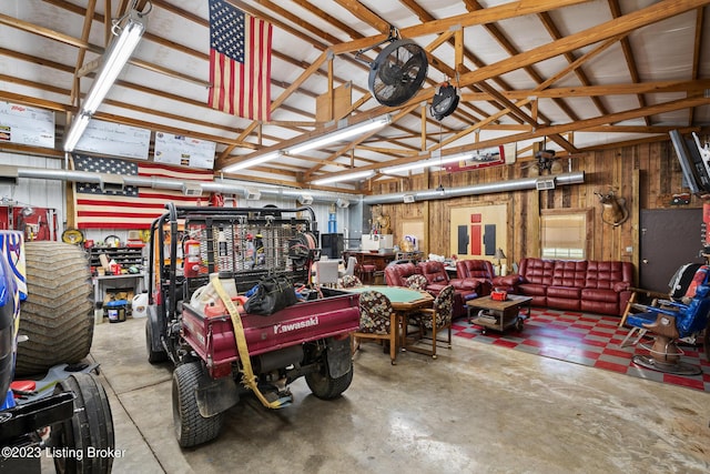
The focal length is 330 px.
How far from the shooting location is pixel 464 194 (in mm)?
9086

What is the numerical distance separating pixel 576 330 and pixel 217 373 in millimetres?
5576

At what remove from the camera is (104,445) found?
1.52 metres

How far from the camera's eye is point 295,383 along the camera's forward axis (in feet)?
11.2

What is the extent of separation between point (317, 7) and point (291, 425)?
4.48 metres

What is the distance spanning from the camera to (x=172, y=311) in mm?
2922

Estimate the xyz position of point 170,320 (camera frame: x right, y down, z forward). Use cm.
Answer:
(-169, 76, 298)

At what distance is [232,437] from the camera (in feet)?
8.19

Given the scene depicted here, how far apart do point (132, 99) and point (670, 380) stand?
8.48 metres

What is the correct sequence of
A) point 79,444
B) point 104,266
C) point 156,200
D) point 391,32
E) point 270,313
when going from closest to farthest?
point 79,444, point 270,313, point 391,32, point 104,266, point 156,200

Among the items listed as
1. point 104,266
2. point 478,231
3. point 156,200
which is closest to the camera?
point 104,266

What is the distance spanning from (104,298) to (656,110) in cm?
1001

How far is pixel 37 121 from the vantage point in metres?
5.42

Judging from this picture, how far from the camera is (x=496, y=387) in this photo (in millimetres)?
3320

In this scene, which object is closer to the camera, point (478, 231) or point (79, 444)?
point (79, 444)

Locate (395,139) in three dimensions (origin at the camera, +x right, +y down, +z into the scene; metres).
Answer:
(1.08, -2.60, 8.66)

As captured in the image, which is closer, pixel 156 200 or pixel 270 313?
pixel 270 313

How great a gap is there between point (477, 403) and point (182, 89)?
6222 mm

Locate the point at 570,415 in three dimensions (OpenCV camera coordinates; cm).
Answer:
(187, 155, 283)

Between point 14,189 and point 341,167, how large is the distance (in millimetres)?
7543

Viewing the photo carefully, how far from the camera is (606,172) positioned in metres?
7.21

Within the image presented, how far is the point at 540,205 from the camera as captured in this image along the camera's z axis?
8.09m

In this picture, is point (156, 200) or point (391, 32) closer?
point (391, 32)
